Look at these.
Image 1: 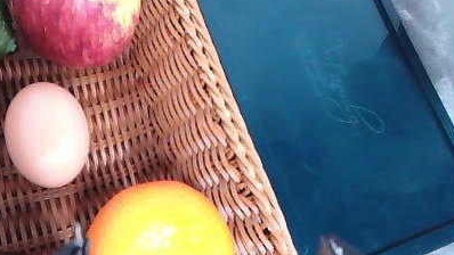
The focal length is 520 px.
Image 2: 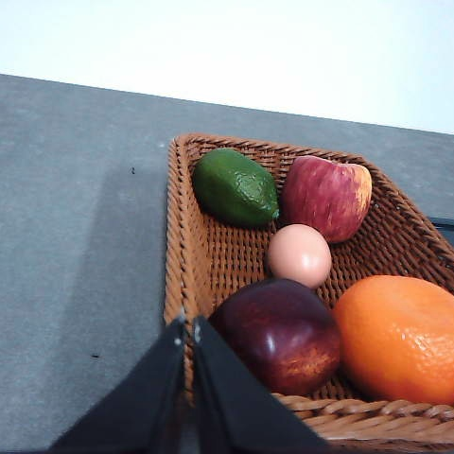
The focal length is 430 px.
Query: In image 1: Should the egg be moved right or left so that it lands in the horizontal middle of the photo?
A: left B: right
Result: B: right
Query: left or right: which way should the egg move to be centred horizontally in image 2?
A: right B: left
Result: B: left
